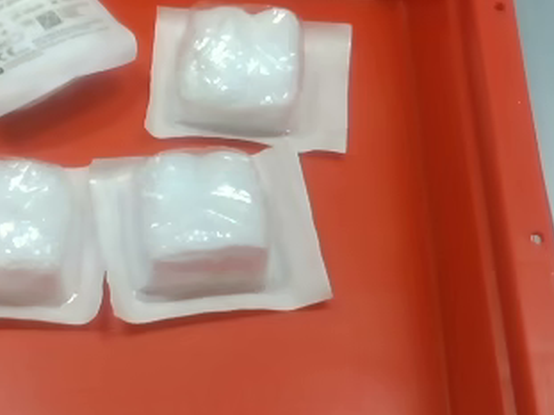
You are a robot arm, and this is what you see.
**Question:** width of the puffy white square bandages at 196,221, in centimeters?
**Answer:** 4.6 cm

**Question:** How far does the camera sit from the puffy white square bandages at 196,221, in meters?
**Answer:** 0.397 m

